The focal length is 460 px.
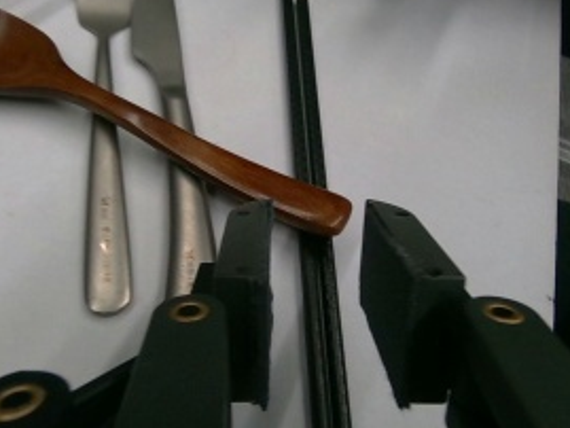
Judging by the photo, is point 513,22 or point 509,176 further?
point 513,22

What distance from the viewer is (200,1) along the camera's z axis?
0.750 ft

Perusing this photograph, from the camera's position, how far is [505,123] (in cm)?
21.2

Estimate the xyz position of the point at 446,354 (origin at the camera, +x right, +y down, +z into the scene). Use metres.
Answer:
(0.027, 0.023, 0.077)

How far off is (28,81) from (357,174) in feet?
0.41

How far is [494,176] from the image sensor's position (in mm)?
190

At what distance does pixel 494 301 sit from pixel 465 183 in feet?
0.40

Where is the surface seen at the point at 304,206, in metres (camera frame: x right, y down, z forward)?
(0.006, -0.002, 0.144)

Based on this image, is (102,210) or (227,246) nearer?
(227,246)

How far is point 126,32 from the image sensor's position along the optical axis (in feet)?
0.67

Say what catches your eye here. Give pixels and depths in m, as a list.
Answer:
- wooden spoon (92, 92): 0.159 m
- black chopsticks (306, 115): 0.189 m

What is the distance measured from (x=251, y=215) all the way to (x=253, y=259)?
19mm

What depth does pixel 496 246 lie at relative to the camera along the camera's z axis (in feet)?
0.56

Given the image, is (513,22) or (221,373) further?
(513,22)

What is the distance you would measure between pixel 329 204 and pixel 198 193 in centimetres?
4.4

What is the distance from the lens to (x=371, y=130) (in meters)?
0.19

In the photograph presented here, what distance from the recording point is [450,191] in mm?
181

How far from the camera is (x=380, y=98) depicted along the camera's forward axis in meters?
0.21
